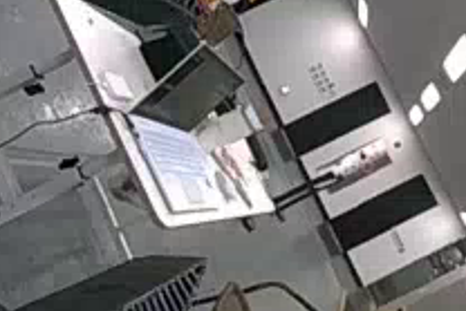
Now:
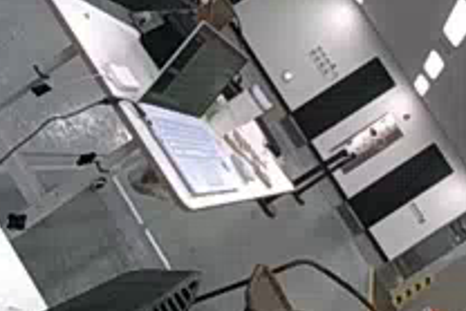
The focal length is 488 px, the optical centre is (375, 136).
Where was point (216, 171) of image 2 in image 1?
[198, 188]
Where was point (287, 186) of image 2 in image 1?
[268, 207]
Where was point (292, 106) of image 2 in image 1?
[285, 120]
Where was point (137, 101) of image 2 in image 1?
[128, 112]
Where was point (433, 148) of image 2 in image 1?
[420, 179]
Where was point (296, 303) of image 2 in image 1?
out of view
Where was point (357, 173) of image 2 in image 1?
[342, 195]
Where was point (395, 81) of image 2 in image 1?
[390, 108]
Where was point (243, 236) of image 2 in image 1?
[218, 247]
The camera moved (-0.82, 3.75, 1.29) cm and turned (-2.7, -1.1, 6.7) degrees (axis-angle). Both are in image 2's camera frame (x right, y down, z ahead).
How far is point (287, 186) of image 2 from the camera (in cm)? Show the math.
In image 1: (268, 207)
Lens distortion: small
With the camera's turn undone = (268, 207) rotated by (2.7, 1.1, -6.7) degrees = (286, 195)
Disparity in y = 195 - 186 = 9 px, too small to triangulate
Depth ≈ 204.6 cm
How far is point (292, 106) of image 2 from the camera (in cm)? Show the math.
In image 1: (285, 120)
Lens distortion: small
With the camera's turn undone = (285, 120) rotated by (2.7, 1.1, -6.7) degrees = (292, 107)
Disparity in y = 107 - 106 = 1 px, too small to triangulate
Depth ≈ 906.5 cm
